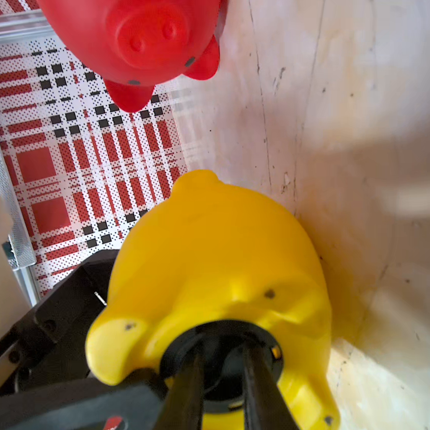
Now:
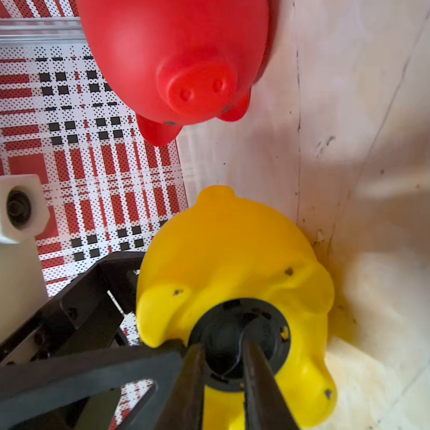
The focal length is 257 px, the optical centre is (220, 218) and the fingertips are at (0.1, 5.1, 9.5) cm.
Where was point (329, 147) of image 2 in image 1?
[282, 80]
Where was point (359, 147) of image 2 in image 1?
[304, 70]
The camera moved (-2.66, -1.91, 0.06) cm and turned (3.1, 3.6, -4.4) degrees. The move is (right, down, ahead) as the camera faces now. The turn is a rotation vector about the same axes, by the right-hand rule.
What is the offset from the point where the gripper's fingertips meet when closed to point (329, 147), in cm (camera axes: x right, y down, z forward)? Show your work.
In image 1: (282, 80)
Lens distortion: small
Corrected for the turn = (282, 80) rotated by (-3.1, -3.6, 4.4) degrees = (273, 103)
Disparity in x = 273 - 329 = -56 px
Pixels from centre = 273 - 220 = 53 px
Depth = (focal length * move right - pixels from centre * move ahead) / disparity = (257 * (-2.66) - 53 * 0.06) / (-56) = (-683.62 - 3.18) / (-56) = -686.8 / (-56) = 12.3 cm
Right of the camera ≈ 5.2 cm
Down from the camera ≈ -3.2 cm
Offset = (right, down, depth) - fingertips = (5.2, -3.2, 12.3) - (0.1, 5.1, 9.5) = (5.1, -8.3, 2.8) cm
Is that point where the fingertips would close? no
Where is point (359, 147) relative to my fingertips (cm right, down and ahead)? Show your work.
In image 1: (304, 70)
Lens distortion: small
Corrected for the turn = (304, 70) rotated by (-3.1, -3.6, 4.4) degrees = (294, 96)
Disparity in x = 294 - 359 = -65 px
Pixels from centre = 294 - 220 = 74 px
Depth = (focal length * move right - pixels from centre * move ahead) / disparity = (257 * (-2.66) - 74 * 0.06) / (-65) = (-683.62 - 4.44) / (-65) = -688.06 / (-65) = 10.6 cm
Right of the camera ≈ 5.7 cm
Down from the camera ≈ -2.7 cm
Offset = (right, down, depth) - fingertips = (5.7, -2.7, 10.6) - (0.1, 5.1, 9.5) = (5.6, -7.8, 1.1) cm
Is that point where the fingertips would close? no
